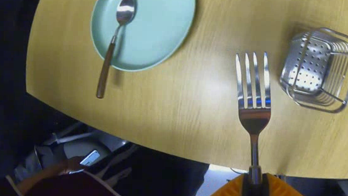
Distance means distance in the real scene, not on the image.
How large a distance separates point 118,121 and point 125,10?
233 mm

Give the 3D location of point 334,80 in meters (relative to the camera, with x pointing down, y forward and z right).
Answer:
(-0.031, 0.225, 0.229)

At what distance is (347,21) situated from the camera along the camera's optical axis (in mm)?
206

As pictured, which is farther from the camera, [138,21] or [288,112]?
[138,21]

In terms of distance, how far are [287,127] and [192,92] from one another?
16.9cm

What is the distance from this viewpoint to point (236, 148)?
12.78 inches

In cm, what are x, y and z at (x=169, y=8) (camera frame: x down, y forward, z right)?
(-16.1, 30.0, -2.0)

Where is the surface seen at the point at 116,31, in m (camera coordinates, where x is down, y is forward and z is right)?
(-0.126, 0.330, -0.109)

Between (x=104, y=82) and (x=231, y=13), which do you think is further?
(x=104, y=82)

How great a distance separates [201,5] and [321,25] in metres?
0.193

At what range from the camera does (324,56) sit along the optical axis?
226mm

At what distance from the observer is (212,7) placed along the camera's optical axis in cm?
28.2

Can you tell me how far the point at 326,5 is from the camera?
0.701 feet

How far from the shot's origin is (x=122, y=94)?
1.233 feet

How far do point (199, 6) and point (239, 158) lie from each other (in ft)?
0.978

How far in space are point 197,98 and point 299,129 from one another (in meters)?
0.178

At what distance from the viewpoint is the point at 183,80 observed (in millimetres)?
325

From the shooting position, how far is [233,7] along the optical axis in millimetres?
271

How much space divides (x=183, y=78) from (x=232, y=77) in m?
0.079

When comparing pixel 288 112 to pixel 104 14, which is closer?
pixel 288 112

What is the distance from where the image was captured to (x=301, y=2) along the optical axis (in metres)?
0.229
